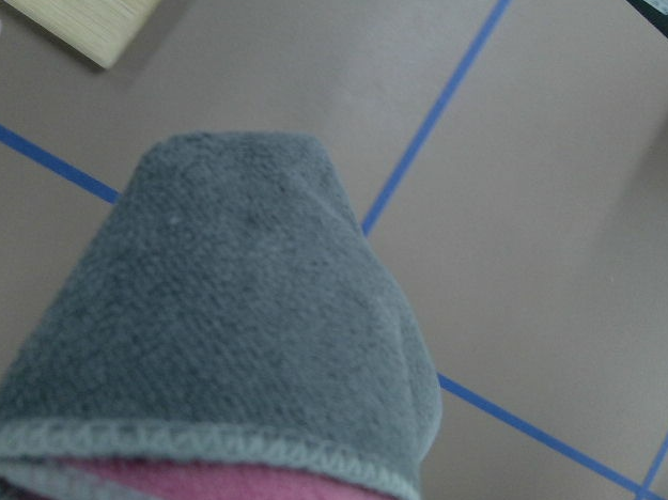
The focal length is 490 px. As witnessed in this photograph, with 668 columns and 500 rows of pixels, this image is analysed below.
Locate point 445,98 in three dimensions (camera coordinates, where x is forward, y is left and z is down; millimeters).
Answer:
(422, -95, -129)

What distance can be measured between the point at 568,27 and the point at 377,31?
0.186 meters

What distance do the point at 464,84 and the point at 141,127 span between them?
0.267 m

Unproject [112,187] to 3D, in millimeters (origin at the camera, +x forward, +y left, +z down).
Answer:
(357, 160, -45)

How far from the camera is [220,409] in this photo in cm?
7.2

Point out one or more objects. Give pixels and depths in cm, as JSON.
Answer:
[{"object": "cloth", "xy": [237, 344], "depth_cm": 7.8}]

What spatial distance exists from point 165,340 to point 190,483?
21 millimetres

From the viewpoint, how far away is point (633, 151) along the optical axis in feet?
1.564

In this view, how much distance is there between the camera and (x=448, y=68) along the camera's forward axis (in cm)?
42.1

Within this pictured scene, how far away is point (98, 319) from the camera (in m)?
0.080

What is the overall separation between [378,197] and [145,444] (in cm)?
35.8

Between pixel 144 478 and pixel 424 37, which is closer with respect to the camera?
pixel 144 478

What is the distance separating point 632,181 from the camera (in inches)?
18.84

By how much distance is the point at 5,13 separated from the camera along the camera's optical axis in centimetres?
33.3

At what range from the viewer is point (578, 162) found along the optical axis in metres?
0.461

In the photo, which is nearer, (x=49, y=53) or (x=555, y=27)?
(x=49, y=53)

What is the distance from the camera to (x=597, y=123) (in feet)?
1.522

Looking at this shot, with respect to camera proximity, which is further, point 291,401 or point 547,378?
point 547,378
